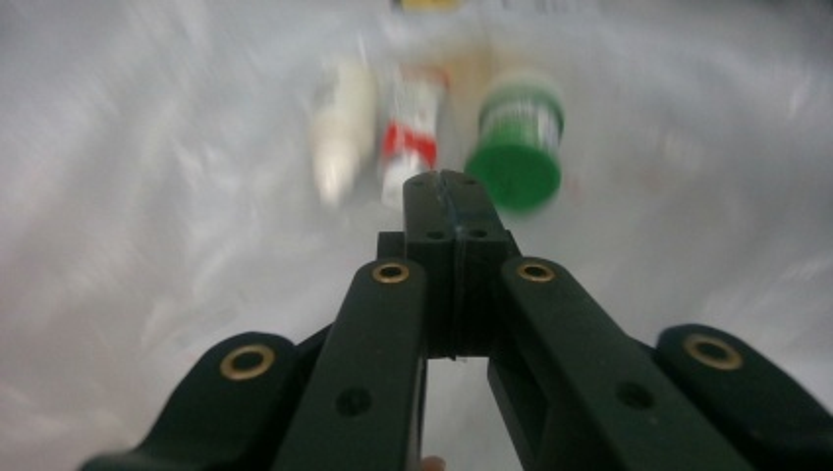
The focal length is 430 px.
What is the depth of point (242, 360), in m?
0.06
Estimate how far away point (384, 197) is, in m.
0.17
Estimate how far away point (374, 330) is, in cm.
6.6
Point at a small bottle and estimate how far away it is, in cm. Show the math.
Location: (331, 124)
Edges: (310, 131), (373, 135)
Span in pixels = √((373 − 310)² + (135 − 131)²) = 63 px
Actual span ≈ 2.9 cm
Depth = focal length × actual span ÷ span in pixels = 430 × 2.9 ÷ 63 = 19.8 cm
